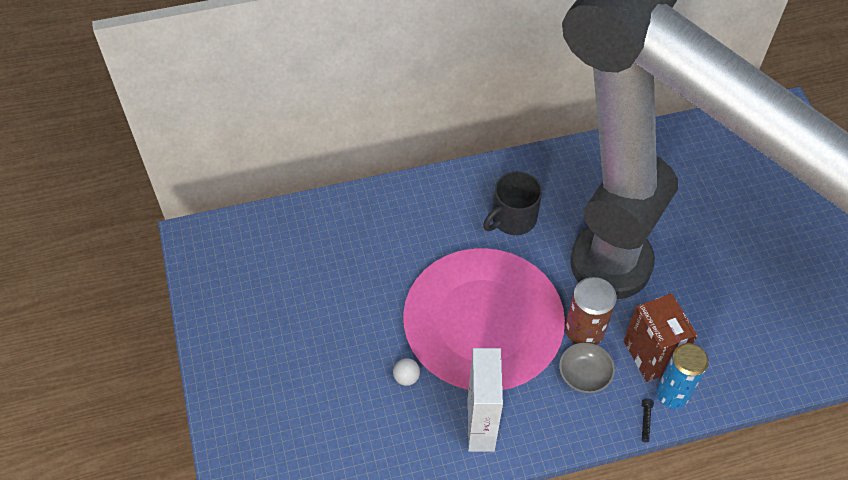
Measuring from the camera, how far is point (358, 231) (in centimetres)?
179.6

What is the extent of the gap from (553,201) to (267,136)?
0.542 metres

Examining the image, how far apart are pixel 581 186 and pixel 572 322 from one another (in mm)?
315

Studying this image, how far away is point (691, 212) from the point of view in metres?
1.821

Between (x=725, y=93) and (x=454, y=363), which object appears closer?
(x=725, y=93)

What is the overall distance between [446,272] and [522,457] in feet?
1.120

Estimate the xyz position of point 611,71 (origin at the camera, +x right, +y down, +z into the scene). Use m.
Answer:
(0.241, -0.216, 1.320)

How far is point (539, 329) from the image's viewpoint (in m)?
1.686

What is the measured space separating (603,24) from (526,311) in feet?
1.930

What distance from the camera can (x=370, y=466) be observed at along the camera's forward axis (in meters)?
1.570

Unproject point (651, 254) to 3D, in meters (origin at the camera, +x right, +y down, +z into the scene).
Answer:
(0.383, 0.024, 1.733)

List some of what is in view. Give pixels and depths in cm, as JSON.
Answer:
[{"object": "can", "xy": [682, 375], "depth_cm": 152.0}, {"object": "plate", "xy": [483, 315], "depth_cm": 170.5}]

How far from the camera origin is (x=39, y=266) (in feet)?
8.670

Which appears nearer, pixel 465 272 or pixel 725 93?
pixel 725 93

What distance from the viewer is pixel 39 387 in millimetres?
2464

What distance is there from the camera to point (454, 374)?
1.638m

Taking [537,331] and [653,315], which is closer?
[653,315]

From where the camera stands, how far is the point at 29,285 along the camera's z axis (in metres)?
2.613
